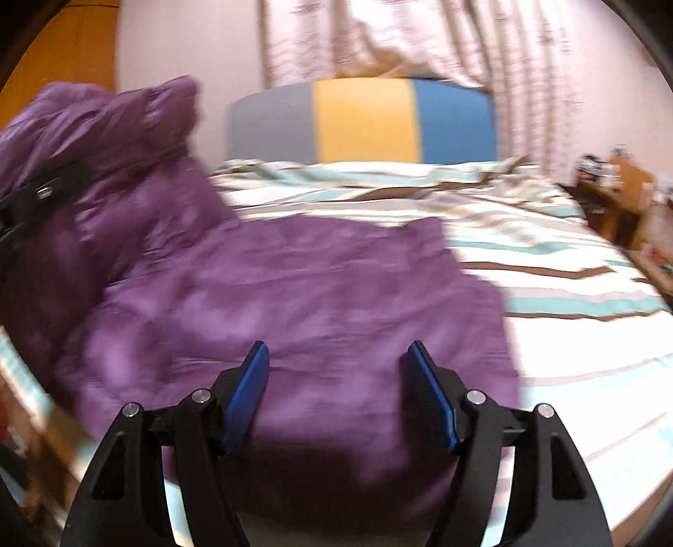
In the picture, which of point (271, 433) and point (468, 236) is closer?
point (271, 433)

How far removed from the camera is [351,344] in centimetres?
13.0

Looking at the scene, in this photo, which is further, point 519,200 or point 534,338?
point 519,200

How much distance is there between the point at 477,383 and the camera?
4.02 inches

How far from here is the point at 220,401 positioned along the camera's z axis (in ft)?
0.232

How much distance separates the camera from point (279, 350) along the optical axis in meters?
0.130

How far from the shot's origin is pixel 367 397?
4.09 inches

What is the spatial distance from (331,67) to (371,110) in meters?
0.346

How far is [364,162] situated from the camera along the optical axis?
878 mm

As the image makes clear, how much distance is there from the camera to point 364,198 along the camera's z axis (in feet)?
1.521

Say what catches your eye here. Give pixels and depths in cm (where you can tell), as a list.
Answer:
- bedspread [568, 269]
- jacket [295, 295]: 16.1 cm

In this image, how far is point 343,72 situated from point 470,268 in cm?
107.9

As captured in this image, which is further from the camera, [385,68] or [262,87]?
[262,87]

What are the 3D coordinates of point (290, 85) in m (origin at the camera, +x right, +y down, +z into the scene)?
(-0.189, -0.807, 0.828)

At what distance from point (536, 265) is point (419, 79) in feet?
3.231

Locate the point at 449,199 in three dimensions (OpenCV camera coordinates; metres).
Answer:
(0.184, -0.134, 0.380)

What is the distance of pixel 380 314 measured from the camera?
149 millimetres

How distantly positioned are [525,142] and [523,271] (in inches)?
43.18
